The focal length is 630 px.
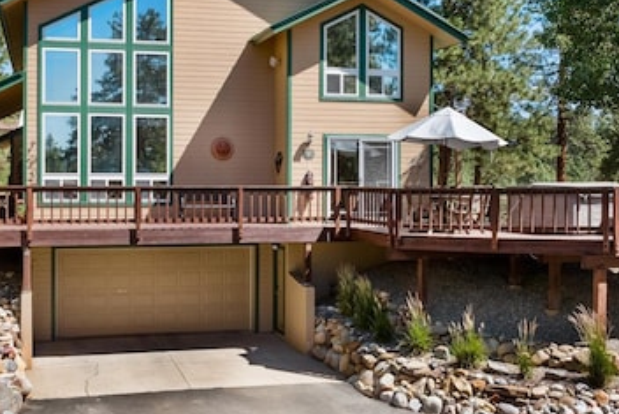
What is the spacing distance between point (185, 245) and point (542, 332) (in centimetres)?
671

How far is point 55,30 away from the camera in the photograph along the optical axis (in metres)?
12.7

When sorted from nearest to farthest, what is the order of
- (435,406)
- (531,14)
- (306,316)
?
1. (435,406)
2. (306,316)
3. (531,14)

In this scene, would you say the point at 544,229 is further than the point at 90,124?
No

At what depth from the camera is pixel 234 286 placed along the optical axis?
1470 cm

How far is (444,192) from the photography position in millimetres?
11110

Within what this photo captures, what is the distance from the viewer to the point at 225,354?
12.6m

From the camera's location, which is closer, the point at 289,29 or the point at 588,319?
the point at 588,319

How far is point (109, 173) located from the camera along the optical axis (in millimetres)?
13095

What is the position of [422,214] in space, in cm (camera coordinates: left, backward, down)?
(-191, -1135, 11)

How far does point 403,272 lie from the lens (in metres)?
13.5

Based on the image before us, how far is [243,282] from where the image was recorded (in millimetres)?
14752

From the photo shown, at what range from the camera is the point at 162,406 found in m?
9.45

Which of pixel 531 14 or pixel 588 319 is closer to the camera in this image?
pixel 588 319

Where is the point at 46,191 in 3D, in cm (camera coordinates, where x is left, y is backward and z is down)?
(493, -1125, -29)

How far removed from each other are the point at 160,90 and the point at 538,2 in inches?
569

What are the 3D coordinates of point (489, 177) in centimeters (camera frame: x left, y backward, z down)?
(-661, -2487, -115)

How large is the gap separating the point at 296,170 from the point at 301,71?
214cm

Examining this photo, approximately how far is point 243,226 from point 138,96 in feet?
13.0

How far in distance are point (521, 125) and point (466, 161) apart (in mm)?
7804

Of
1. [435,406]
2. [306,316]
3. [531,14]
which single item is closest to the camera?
[435,406]

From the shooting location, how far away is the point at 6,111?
14284mm

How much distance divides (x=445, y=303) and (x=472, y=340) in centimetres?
167
